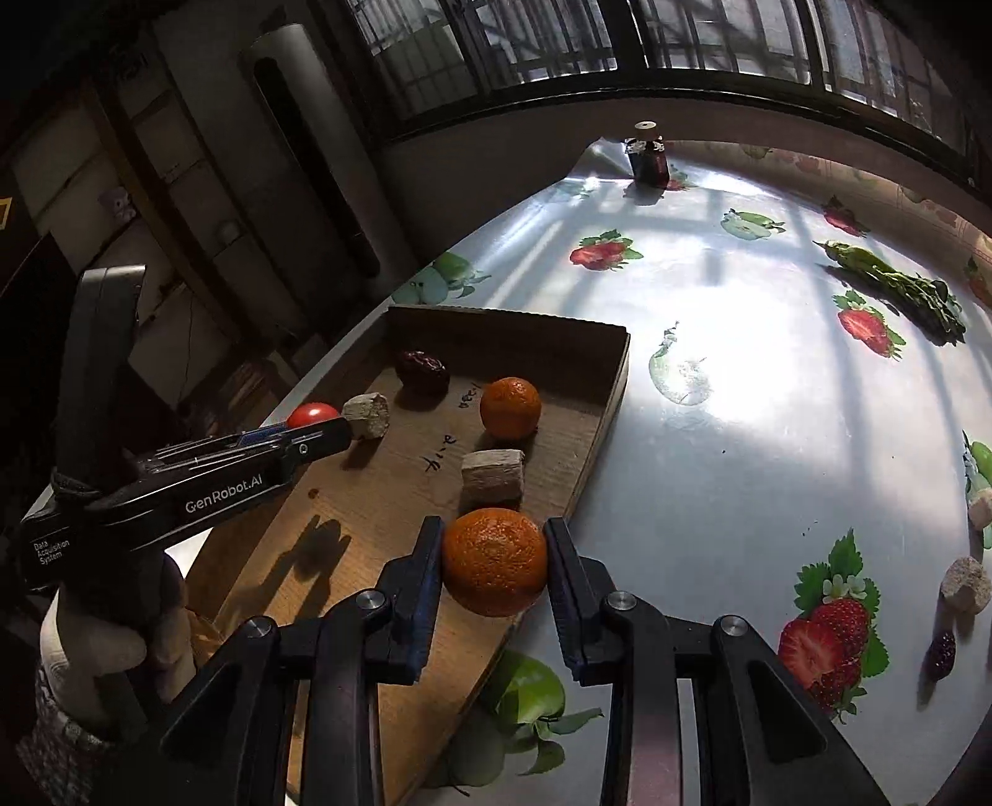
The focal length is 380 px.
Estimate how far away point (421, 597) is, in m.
0.08
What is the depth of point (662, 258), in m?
0.30
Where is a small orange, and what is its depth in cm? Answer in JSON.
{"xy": [511, 401], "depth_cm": 20.5}
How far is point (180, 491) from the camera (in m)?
0.09
